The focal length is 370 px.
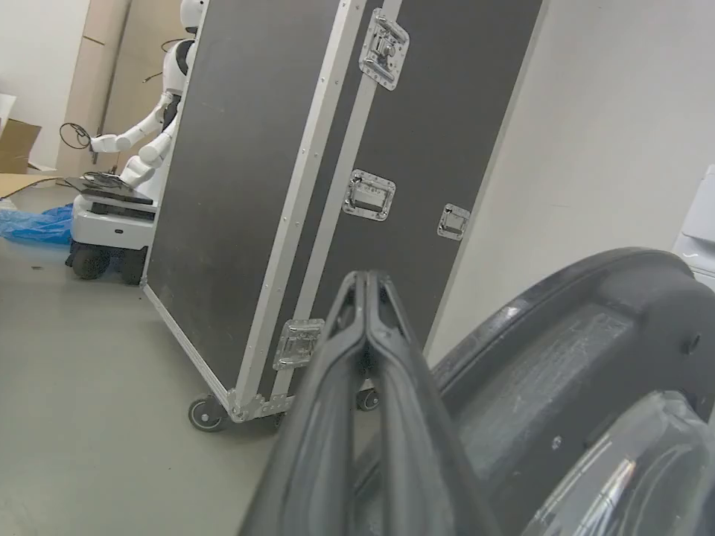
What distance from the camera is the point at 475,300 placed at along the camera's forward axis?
1214 millimetres

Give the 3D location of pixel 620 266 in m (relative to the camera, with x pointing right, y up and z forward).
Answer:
(0.142, 0.001, 0.189)

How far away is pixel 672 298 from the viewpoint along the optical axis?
7.44 inches

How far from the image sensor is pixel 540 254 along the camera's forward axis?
1041mm

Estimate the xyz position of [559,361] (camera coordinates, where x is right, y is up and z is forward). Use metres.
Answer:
(0.090, -0.042, 0.160)

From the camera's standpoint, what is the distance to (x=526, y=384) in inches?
6.15

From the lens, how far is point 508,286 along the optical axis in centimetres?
112.5

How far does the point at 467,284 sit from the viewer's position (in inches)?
48.33

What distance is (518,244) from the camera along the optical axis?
3.595ft

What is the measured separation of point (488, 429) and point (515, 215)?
1.047 metres

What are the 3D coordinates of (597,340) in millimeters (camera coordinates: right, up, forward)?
(112, -34, 165)

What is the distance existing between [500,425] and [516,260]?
106.1 centimetres

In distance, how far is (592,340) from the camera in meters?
0.165

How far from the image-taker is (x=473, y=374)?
0.153 meters
